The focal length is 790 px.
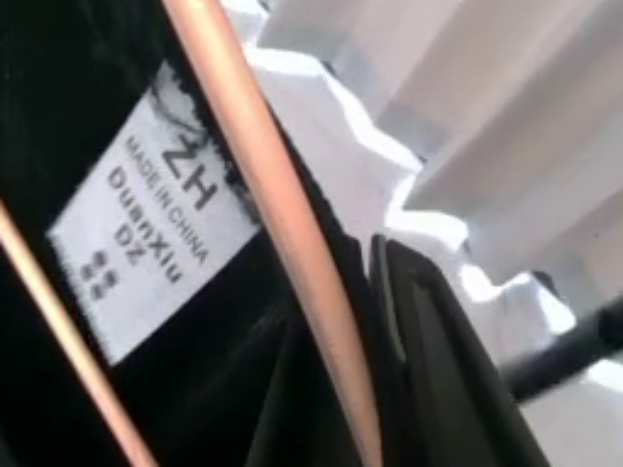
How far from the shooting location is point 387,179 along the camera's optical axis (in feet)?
4.785

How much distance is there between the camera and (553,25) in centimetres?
115.4

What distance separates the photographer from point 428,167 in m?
1.427

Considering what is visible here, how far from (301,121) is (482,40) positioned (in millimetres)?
363

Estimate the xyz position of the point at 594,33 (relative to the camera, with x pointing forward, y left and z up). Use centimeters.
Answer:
(110.6, -38.9, 27.3)

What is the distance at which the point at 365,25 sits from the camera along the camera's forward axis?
141.1 cm

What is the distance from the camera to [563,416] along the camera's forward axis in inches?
53.87

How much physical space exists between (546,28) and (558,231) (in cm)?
32.7

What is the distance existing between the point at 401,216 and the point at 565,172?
30.5 cm

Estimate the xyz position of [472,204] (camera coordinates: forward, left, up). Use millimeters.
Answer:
(1398, -283, 50)

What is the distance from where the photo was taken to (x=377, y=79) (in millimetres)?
1447

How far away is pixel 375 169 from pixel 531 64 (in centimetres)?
36.3

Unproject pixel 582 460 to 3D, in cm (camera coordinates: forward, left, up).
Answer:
(134.3, -46.8, -39.2)

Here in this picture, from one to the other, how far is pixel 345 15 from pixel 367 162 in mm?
259

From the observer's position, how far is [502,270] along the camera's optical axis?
1.406 metres

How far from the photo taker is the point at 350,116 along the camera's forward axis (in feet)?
4.896

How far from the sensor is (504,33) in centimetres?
121.3
